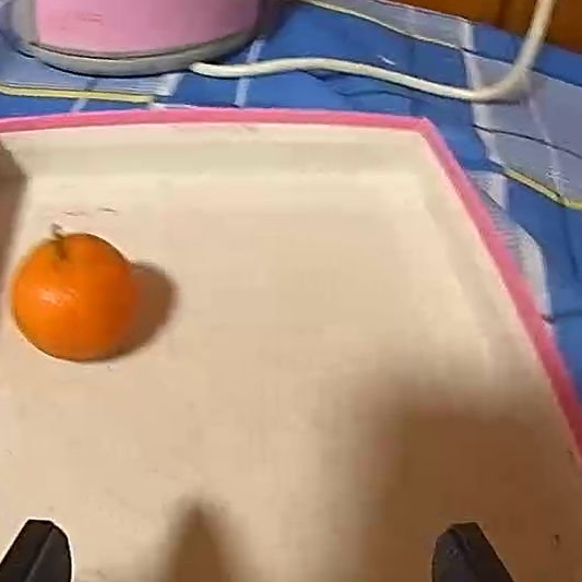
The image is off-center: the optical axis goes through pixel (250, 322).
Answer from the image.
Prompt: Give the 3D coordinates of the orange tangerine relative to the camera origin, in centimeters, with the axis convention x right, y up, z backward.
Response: (-5.1, 1.7, -18.9)

